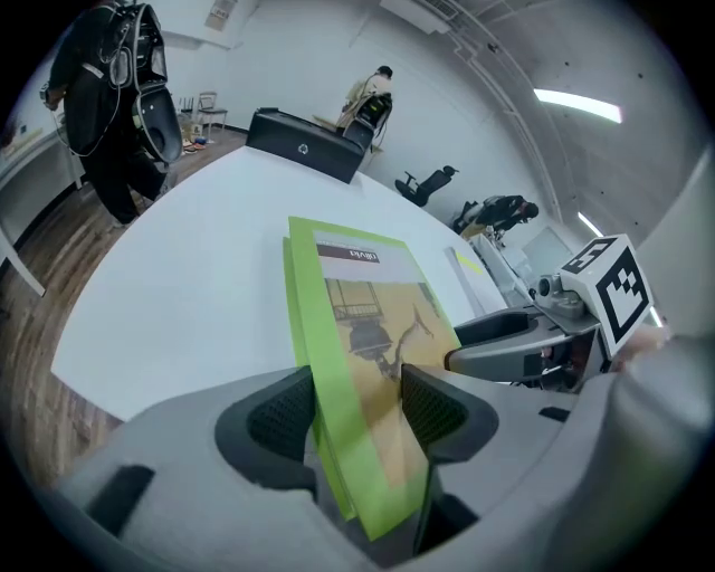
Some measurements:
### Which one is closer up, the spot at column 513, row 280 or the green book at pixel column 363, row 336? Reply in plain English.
The green book at pixel column 363, row 336 is nearer the lens.

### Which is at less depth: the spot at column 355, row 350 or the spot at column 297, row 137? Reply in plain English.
The spot at column 355, row 350.

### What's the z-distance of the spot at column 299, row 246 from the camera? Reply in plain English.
Around 111 mm.

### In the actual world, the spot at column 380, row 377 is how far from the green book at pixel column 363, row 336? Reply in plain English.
It's about 27 mm.

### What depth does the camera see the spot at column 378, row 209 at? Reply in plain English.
The depth is 343 mm.

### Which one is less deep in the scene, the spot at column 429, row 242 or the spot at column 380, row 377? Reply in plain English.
The spot at column 380, row 377 is closest.

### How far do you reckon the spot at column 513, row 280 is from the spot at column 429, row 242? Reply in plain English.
About 1688 mm apart.

